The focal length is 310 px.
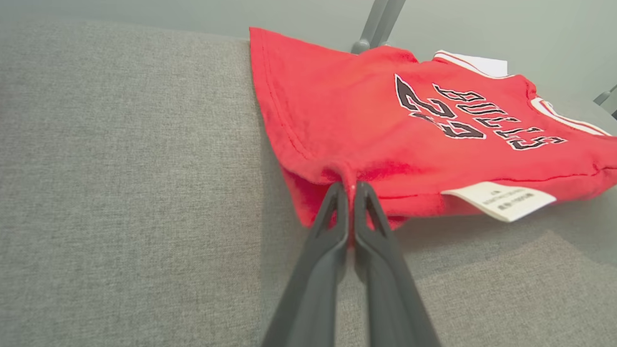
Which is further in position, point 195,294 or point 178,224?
point 178,224

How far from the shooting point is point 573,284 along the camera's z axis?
0.227 meters

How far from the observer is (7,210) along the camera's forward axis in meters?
0.171

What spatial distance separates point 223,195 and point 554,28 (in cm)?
97.1

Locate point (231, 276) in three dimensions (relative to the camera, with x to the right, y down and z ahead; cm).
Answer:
(-4.3, 5.7, 17.5)

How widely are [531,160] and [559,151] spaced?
0.038 m

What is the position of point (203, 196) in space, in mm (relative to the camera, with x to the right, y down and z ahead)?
(-66, 15, 200)

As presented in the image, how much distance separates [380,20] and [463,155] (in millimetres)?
532

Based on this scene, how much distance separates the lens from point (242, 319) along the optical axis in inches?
6.43

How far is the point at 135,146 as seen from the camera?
0.212 meters

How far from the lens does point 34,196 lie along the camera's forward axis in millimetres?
178

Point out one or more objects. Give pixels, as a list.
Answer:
- white label [498,201]

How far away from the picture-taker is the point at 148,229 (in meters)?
0.180

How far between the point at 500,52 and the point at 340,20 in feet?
1.546

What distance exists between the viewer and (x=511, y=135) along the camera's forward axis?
0.257 metres

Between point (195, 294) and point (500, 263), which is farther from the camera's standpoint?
point (500, 263)

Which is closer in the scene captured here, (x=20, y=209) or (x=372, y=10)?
(x=20, y=209)

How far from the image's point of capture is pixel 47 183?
18.5 cm
